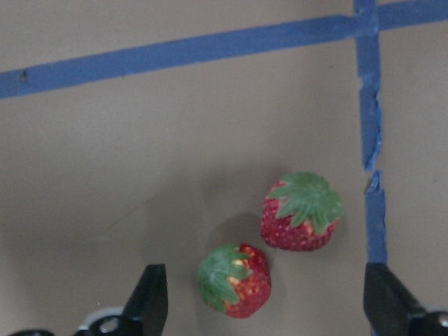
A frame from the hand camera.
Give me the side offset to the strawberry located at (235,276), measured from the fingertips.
left by 0.5 inches

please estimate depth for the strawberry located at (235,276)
~5.8 inches

